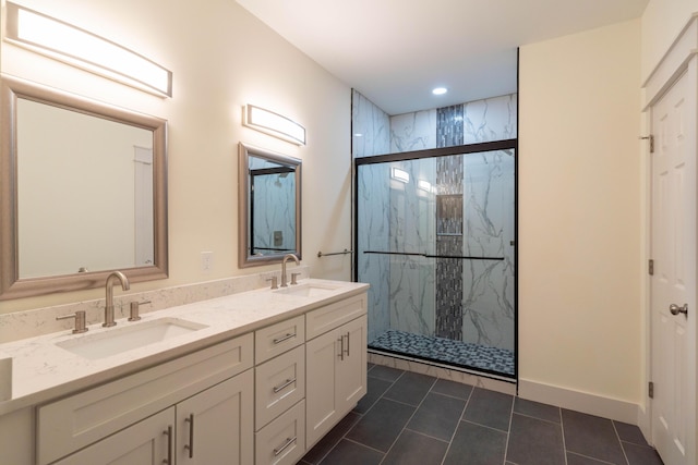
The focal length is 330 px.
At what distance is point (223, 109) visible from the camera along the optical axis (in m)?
2.00

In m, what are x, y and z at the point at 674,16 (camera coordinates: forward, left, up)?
(1.65, -1.62, 1.07)

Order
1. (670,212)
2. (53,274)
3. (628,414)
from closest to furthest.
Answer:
(53,274)
(670,212)
(628,414)

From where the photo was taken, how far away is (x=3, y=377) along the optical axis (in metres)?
0.76

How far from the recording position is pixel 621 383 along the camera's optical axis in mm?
2250

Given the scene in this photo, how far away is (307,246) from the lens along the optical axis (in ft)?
8.97

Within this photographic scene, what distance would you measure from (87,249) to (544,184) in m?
2.82

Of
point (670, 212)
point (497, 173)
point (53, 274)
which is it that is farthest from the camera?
point (497, 173)

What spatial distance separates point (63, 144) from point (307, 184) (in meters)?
1.61

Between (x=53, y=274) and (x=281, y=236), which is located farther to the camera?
(x=281, y=236)

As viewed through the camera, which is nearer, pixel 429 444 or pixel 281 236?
pixel 429 444

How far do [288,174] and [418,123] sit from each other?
2.21 meters

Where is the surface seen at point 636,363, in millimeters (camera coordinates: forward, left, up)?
(2213, -1913, -871)

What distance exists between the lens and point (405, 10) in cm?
212

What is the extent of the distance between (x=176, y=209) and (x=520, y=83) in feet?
8.57

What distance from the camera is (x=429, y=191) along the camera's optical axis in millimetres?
3658

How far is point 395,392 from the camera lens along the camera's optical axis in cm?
260

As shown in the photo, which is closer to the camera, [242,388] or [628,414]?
[242,388]

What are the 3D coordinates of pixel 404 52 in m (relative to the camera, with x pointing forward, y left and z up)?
(2.64, -0.44, 1.43)

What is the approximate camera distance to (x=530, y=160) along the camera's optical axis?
2.54m

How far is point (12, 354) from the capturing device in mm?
1066

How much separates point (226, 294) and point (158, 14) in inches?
59.5

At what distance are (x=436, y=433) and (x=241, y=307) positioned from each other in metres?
1.43
